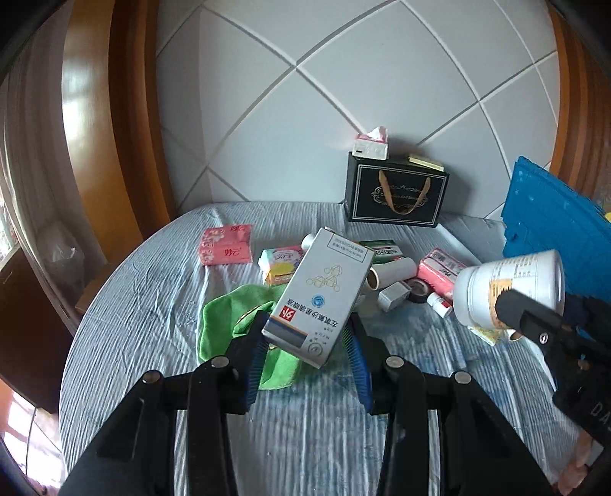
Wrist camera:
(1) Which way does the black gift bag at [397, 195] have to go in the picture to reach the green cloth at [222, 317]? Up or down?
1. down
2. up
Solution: 1. down
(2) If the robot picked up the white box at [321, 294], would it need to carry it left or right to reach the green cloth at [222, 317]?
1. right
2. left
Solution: 2. left
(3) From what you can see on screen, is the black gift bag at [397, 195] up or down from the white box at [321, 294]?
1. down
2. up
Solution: 2. up
